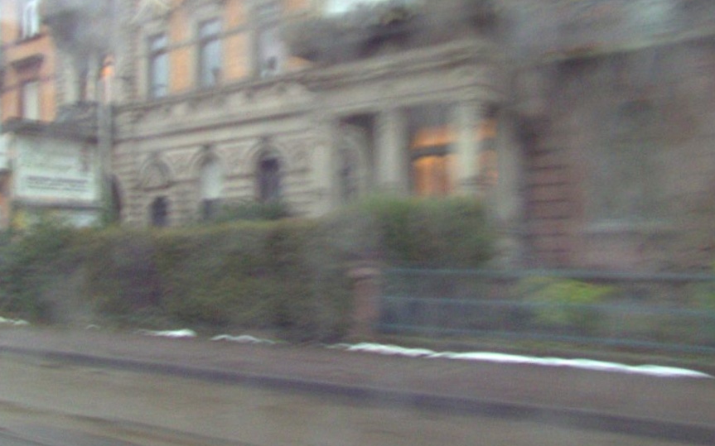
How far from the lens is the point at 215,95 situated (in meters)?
22.7

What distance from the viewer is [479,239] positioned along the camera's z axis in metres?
15.1

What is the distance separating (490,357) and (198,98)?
1421 cm

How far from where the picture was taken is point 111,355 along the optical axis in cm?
1294

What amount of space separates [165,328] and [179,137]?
9.74 m

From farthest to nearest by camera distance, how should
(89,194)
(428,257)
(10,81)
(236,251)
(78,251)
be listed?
(10,81), (89,194), (78,251), (236,251), (428,257)

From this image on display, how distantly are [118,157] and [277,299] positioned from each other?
1338cm

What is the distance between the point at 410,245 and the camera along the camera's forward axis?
1340 cm

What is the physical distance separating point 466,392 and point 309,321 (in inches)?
172

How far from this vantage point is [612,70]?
53.7ft

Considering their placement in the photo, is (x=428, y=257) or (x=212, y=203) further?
(x=212, y=203)

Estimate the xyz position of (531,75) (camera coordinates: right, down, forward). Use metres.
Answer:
(3.34, -2.80, 16.81)

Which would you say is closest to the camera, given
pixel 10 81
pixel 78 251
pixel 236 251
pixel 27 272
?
pixel 236 251

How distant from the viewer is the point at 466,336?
13.1 meters

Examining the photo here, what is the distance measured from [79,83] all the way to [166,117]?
4.47 meters

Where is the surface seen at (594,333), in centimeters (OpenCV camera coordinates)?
(360, 167, 1325)

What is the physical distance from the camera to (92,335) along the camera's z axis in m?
15.9

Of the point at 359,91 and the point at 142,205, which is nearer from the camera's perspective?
the point at 359,91

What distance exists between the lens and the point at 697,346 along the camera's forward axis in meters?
11.7

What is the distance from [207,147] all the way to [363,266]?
1139cm

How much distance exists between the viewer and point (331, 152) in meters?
18.2

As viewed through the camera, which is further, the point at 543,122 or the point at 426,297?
the point at 543,122

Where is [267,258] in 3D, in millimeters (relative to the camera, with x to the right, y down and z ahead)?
(-1516, 569, 13643)
